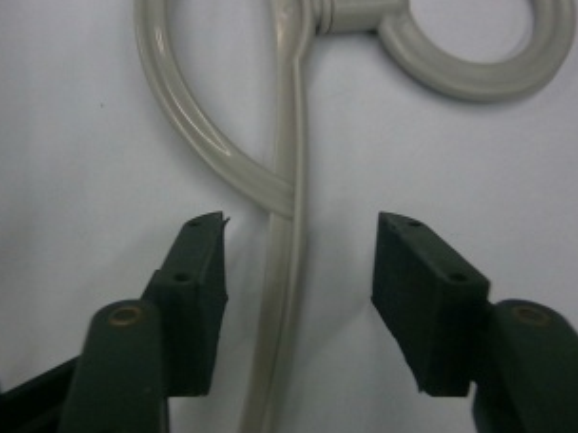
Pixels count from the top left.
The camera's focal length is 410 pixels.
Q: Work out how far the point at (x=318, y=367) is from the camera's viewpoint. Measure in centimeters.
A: Its depth is about 11.3 cm.
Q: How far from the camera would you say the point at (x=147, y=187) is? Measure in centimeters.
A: 11.9 cm or so.
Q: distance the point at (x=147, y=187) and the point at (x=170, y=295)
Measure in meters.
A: It's about 0.059 m.
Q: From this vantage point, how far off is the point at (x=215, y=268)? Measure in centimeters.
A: It's 8.3 cm away.
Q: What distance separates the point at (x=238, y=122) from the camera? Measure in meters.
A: It's roughly 0.125 m from the lens.
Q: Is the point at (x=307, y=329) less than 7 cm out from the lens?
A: No.
